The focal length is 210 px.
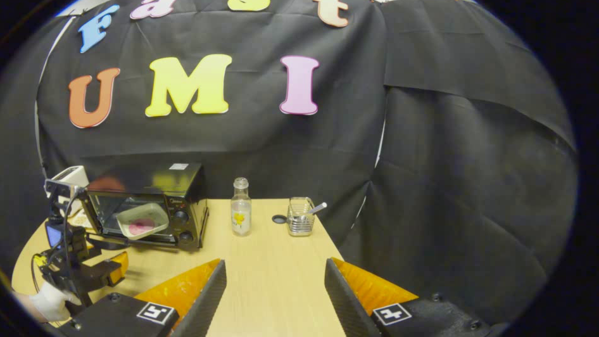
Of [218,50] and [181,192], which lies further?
[218,50]

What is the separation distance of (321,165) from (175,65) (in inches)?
30.38

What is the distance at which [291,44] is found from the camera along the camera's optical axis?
0.675 m

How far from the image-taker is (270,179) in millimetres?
823

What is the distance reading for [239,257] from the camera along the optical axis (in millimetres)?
452

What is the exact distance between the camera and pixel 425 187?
0.648 m

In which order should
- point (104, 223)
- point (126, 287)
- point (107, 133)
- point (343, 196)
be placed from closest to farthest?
point (126, 287), point (104, 223), point (107, 133), point (343, 196)

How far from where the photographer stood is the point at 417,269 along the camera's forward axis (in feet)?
1.967

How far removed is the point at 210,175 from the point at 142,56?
0.685 meters

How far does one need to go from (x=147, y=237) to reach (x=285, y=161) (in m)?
0.593

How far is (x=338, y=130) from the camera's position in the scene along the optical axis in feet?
2.735

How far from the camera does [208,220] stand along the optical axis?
58.9 centimetres

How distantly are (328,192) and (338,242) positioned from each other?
1.231 feet

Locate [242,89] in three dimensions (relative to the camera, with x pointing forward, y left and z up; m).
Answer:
(0.687, 0.204, 0.342)

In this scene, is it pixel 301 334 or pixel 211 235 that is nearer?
pixel 301 334

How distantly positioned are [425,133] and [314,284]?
686mm

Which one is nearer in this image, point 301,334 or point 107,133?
point 301,334

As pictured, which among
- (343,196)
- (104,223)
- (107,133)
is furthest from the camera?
(343,196)

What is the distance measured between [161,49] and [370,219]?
1.281 metres

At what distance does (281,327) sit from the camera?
268mm

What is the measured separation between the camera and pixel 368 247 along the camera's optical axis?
898mm

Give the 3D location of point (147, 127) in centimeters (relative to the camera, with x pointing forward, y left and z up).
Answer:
(61.9, 59.1, 20.3)

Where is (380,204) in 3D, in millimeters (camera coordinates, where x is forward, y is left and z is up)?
(867, -380, -178)
